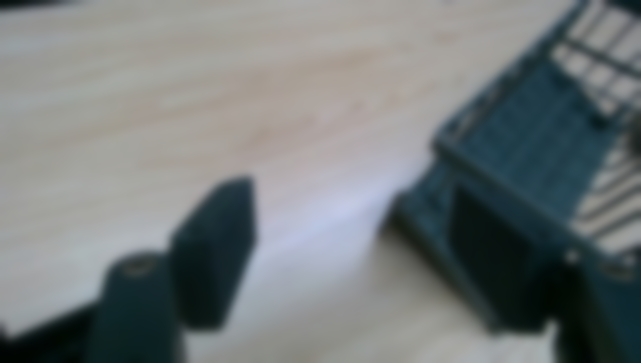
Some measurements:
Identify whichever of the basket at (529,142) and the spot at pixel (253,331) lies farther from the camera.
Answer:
the basket at (529,142)
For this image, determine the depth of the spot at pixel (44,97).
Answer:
26.3 cm
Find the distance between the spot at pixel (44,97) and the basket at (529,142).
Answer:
40.6 cm
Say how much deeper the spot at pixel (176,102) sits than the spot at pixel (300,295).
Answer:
7.4 cm
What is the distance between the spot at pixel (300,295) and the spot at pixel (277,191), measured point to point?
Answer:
7.5 cm
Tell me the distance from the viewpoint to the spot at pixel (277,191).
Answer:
23.7 cm
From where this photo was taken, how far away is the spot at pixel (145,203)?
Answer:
22.2 cm
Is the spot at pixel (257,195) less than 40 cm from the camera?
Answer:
yes
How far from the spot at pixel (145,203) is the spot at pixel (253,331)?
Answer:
11.3 cm
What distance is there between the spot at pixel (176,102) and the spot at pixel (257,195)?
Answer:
11.5 cm
